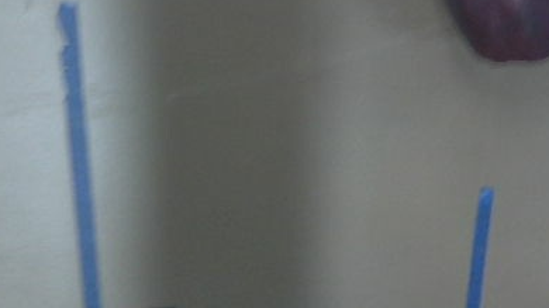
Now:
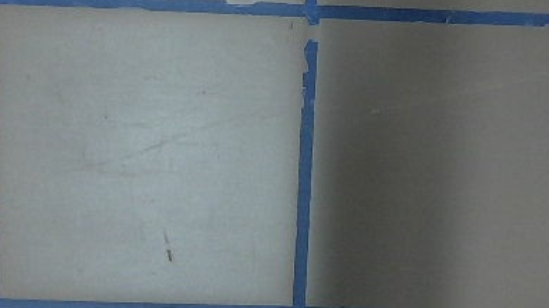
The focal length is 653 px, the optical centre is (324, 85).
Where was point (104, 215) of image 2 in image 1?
out of view
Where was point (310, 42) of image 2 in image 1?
[64, 6]
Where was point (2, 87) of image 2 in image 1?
out of view
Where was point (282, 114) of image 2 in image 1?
[37, 109]
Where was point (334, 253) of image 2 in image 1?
[134, 279]
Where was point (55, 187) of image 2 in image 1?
out of view
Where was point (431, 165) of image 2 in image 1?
[255, 164]
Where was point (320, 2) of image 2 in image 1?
out of view
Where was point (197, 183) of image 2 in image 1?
out of view
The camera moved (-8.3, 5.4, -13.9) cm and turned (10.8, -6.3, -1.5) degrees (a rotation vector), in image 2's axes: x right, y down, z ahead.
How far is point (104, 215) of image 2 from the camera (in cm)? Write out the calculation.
Same point in image 1: out of view, so can't triangulate
Depth by eye ~ 50.1 cm
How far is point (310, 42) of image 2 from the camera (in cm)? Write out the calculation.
Same point in image 1: (64, 6)
Lens distortion: small
With the camera's turn undone = (64, 6) rotated by (-10.8, 6.3, 1.5) degrees = (146, 125)
Parallax in x = 146 - 310 = -164 px
Pixels from centre = 146 - 324 = -178 px
Depth = (focal length * move right - pixels from centre * move ahead) / parallax = (653 * (-8.3) - (-178) * (-13.9)) / (-164) = (-5419.9 - 2474.2) / (-164) = -7894.1 / (-164) = 48.1 cm
